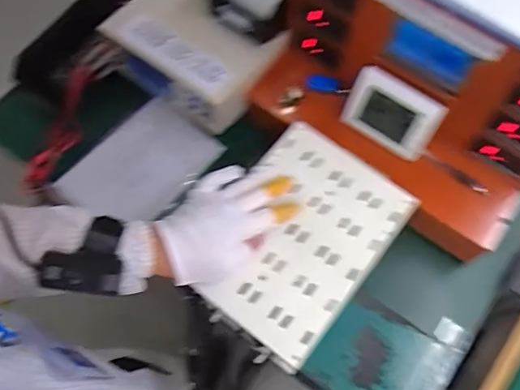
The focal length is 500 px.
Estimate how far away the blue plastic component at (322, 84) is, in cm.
72.4
